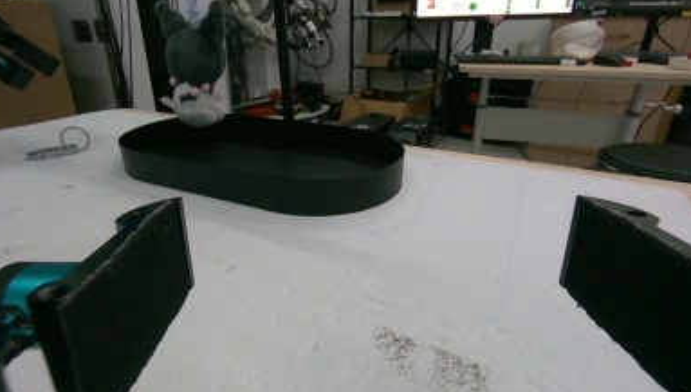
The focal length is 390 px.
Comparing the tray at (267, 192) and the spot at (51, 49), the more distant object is the spot at (51, 49).
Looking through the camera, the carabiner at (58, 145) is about 47 cm away.
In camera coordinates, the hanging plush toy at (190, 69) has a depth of 40 cm.
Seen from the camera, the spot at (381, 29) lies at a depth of 334 cm.
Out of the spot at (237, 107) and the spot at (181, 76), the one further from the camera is the spot at (237, 107).
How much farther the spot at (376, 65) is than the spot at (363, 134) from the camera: 271 cm.
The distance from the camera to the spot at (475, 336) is 18 cm.
